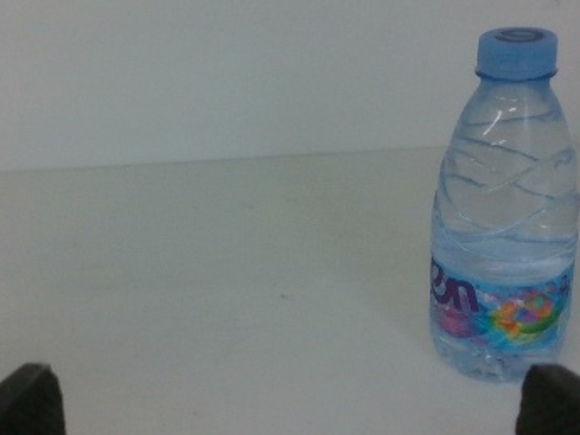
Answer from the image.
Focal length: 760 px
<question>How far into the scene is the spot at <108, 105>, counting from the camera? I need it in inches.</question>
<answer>25 inches.</answer>
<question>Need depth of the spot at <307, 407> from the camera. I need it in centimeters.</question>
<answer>38 centimeters.</answer>
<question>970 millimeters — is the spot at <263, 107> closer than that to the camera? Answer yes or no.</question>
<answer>Yes.</answer>
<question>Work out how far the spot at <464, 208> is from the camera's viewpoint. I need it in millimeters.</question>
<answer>352 millimeters.</answer>
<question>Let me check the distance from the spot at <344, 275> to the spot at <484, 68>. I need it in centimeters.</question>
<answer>19 centimeters.</answer>
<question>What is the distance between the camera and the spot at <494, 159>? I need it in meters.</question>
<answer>0.34 meters.</answer>
